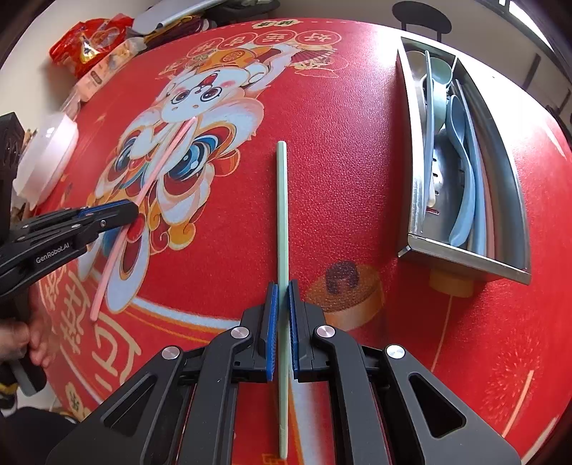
- real distance pixel (x=200, y=181) to pixel (x=267, y=262) (cm): 8.9
- real distance pixel (x=140, y=93) to pixel (x=144, y=89) (cm): 1.0
- real distance pixel (x=245, y=88) to pixel (x=271, y=145) (cm): 10.5
- pixel (x=271, y=145) distance from viewpoint (cm): 16.7
- pixel (x=200, y=181)-pixel (x=144, y=89) closer to camera: pixel (x=200, y=181)
